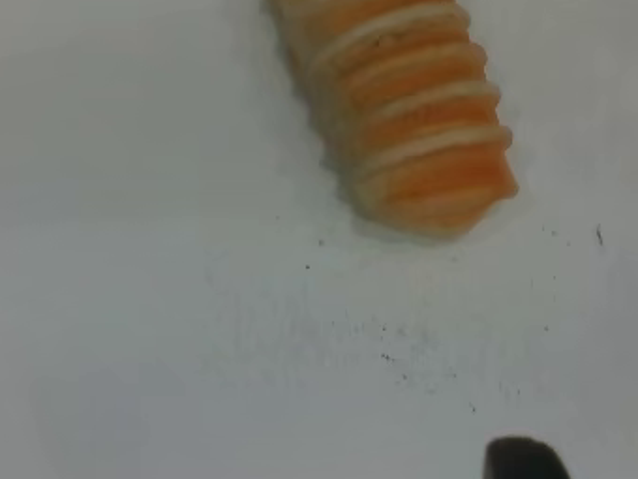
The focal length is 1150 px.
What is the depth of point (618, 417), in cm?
40.4
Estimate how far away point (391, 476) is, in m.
0.390
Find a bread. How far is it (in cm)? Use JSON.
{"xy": [387, 62], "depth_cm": 38.8}
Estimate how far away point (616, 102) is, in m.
0.438
